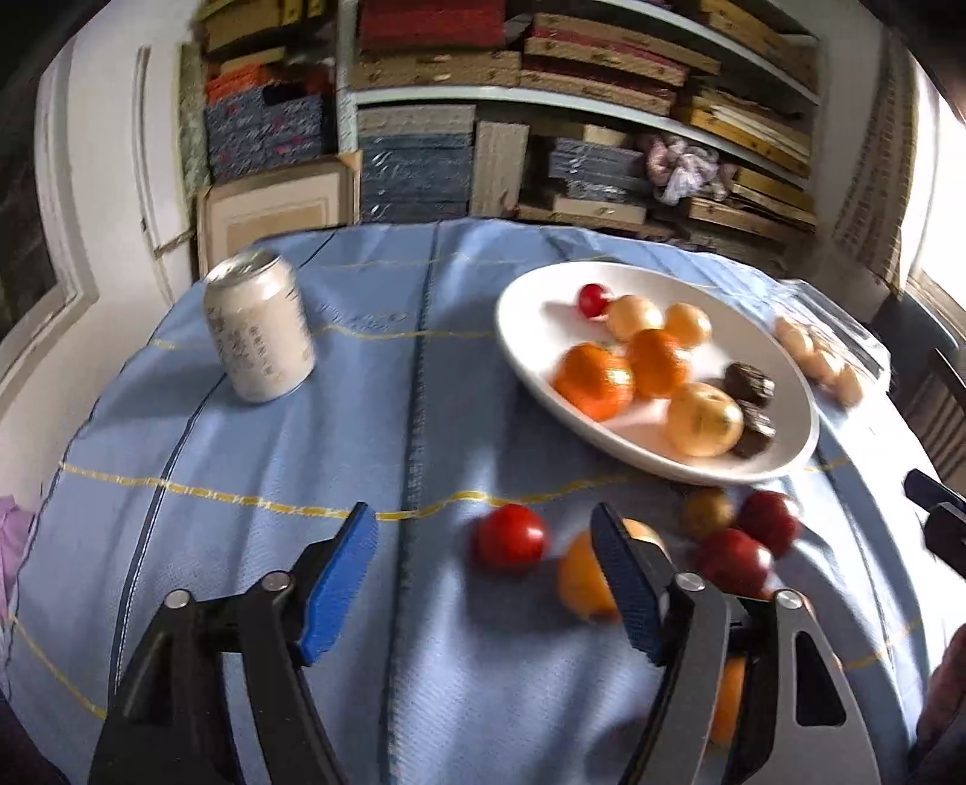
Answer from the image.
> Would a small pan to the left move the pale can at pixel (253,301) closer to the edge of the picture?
No
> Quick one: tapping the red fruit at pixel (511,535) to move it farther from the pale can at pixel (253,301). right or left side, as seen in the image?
Left
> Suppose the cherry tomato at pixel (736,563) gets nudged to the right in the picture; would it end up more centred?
No
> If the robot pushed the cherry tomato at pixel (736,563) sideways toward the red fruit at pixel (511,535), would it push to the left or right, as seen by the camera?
Left
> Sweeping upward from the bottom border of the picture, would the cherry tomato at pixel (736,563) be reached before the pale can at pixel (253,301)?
Yes
